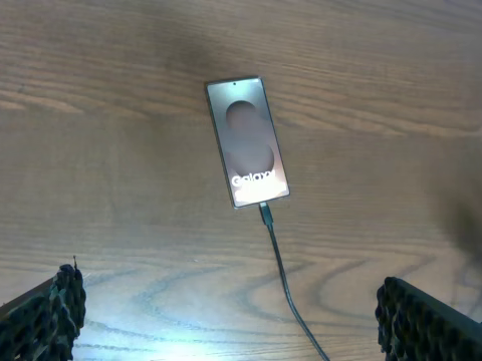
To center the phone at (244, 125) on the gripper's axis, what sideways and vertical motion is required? 1.0 centimeters right, 5.0 centimeters down
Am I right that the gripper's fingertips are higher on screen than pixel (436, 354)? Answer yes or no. yes
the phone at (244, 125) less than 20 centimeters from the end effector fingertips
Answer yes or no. no
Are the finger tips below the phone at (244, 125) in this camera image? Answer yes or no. yes
